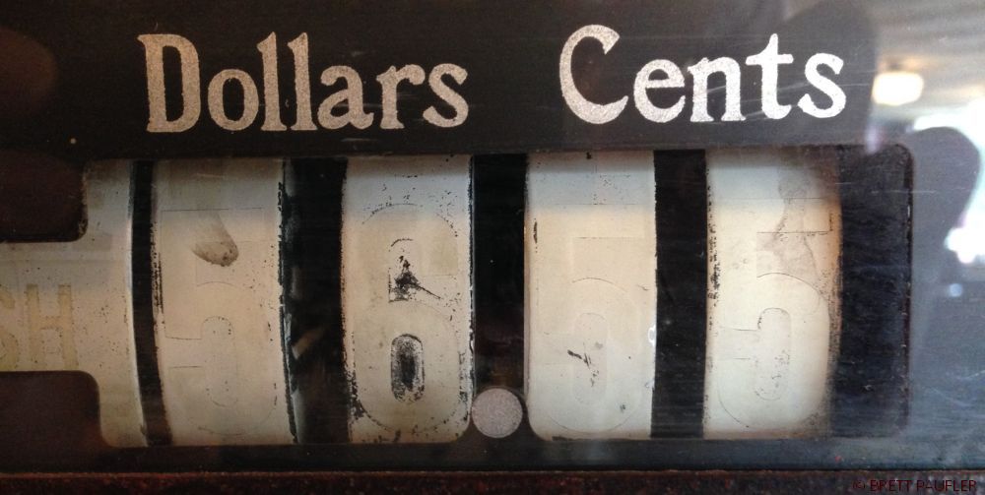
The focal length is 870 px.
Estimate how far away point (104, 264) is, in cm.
11.6
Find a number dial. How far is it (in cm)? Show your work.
Location: (771, 292)
Edge pixels: (765, 436), (775, 151)
Size in pixels = sqrt((775 - 765)^2 + (436 - 151)^2) = 285 px
Physical size ≈ 3.8 cm
Distance from the camera = focal length * physical size / size in pixels = 870 * 3.8 / 285 = 11.6 cm
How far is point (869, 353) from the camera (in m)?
0.12
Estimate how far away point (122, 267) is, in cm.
11.6
